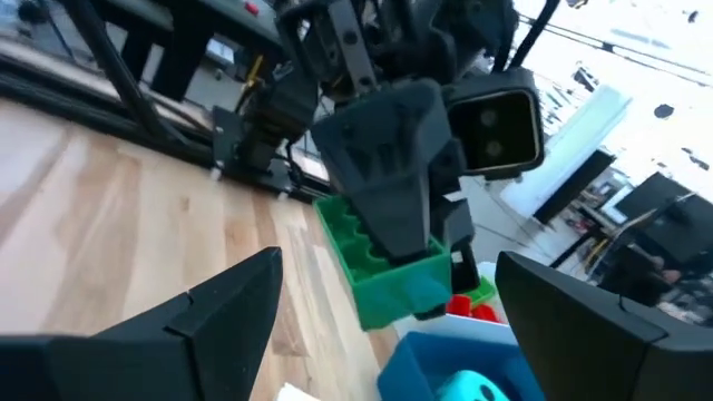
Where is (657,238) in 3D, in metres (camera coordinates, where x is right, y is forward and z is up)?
(2.235, 2.663, -0.275)

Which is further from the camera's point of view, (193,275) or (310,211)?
(310,211)

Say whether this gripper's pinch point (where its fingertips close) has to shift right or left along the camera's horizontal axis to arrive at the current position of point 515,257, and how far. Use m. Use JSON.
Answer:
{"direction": "right", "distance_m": 0.033}

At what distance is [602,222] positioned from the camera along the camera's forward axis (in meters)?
3.017

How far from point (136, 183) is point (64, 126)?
112mm

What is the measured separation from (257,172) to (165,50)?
447 millimetres

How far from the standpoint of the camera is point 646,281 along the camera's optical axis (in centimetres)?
282.9

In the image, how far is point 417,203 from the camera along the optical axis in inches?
5.04

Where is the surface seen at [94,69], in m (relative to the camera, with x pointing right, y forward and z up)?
(-0.404, 0.551, 0.203)

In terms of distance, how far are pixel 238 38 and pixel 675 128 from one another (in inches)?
215.71

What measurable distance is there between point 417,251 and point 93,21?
45.5 cm

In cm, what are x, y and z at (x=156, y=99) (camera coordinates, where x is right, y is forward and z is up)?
(-32.6, 58.5, 16.6)

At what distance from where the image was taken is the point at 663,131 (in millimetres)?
4464

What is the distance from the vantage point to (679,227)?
2.593m

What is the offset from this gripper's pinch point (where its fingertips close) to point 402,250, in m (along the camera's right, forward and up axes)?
(0.004, 0.007, 0.003)

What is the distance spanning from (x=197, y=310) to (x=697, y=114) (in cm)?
584.3

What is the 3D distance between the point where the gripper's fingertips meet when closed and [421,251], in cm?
1.1

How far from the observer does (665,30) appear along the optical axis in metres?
4.066

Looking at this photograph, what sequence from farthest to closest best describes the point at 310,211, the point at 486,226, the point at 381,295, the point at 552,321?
the point at 486,226, the point at 310,211, the point at 381,295, the point at 552,321

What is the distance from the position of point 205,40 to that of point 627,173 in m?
5.603

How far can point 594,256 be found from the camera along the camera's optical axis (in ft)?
10.032

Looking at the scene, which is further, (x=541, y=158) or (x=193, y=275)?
(x=193, y=275)

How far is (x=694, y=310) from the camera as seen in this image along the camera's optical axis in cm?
251.7

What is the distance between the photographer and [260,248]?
0.454 m

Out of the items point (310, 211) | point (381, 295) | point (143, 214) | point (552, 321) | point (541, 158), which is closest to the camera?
point (552, 321)

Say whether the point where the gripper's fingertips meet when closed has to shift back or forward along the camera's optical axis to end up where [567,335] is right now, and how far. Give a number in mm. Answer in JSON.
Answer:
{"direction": "back", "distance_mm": 33}

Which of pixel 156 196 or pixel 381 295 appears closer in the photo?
pixel 381 295
